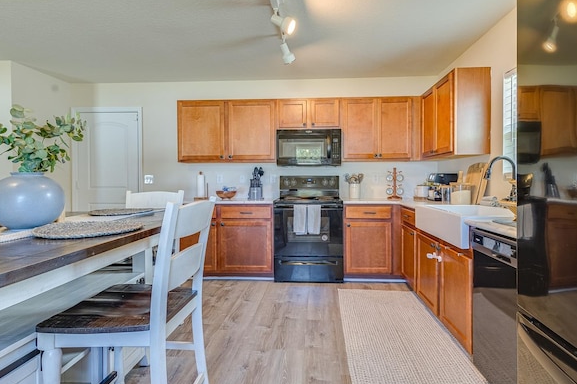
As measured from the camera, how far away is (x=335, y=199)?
3.46 meters

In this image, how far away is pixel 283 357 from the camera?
196cm

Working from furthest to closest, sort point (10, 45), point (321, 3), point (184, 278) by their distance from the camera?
1. point (10, 45)
2. point (321, 3)
3. point (184, 278)

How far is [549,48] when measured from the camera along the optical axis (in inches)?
33.0

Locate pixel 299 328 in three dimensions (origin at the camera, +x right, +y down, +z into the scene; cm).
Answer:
(8, 102, 232)

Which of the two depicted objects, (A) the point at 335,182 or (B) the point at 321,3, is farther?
(A) the point at 335,182

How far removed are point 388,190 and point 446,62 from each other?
156cm

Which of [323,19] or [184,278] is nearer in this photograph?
[184,278]

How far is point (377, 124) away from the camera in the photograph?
3567 millimetres

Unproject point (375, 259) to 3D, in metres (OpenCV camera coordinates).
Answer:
(0.93, 0.72, 3.30)

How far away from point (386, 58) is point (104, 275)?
3111 mm

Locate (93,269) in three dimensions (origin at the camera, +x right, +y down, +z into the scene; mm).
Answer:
(-639, 253, 1009)

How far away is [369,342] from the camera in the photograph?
6.96 feet

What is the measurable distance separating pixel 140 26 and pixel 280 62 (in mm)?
1378

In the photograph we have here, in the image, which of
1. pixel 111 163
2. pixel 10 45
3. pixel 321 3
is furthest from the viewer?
pixel 111 163

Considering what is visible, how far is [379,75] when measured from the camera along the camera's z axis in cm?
371

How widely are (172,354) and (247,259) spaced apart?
1453 mm

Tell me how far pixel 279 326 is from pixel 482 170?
2171 mm

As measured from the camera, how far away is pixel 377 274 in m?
3.32

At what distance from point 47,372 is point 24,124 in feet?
3.07

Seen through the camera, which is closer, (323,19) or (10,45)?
(323,19)

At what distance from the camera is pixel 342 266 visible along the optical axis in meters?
3.32

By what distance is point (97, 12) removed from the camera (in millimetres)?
2277
